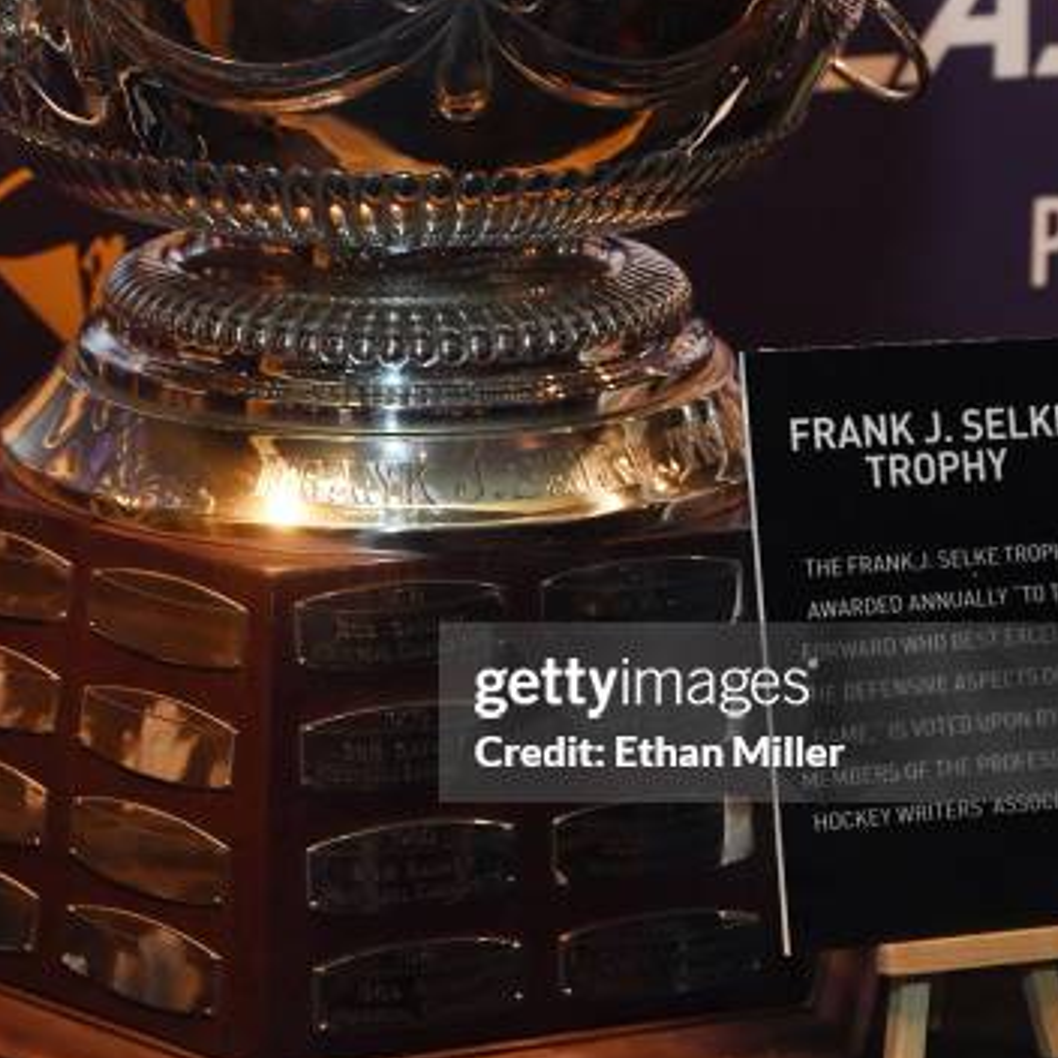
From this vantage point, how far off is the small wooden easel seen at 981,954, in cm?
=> 151.6 cm
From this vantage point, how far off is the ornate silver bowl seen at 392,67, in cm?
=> 143.7 cm
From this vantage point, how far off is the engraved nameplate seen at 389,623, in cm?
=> 148.8 cm
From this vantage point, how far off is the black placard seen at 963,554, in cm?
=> 150.5 cm
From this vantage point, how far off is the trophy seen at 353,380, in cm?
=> 152.2 cm
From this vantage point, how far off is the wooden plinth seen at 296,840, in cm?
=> 148.6 cm
